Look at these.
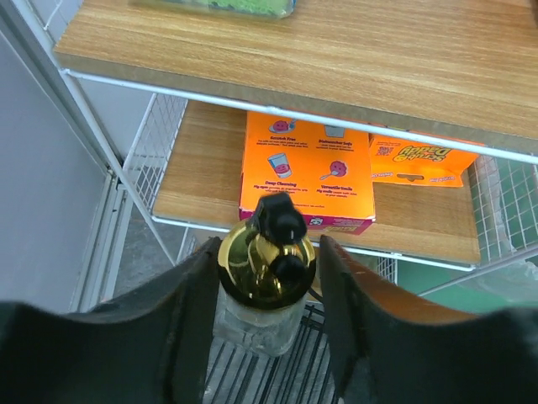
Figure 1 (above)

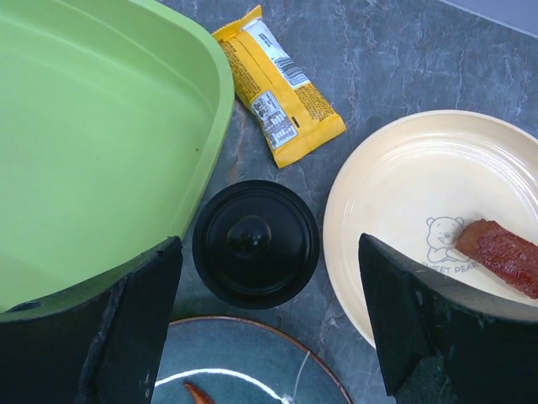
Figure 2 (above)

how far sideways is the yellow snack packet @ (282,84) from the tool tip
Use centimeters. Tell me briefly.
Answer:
1.0cm to the right, more or less.
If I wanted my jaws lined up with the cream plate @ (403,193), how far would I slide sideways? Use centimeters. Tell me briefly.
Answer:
Maybe 10.7cm to the right.
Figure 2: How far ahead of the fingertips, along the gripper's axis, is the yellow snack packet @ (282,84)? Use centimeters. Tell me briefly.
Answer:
About 16.3cm along the axis.
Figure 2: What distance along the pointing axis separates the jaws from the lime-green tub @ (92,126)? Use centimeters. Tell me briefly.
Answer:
Approximately 15.2cm.
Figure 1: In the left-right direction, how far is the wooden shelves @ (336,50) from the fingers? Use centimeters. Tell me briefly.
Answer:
Maybe 3.1cm to the right.
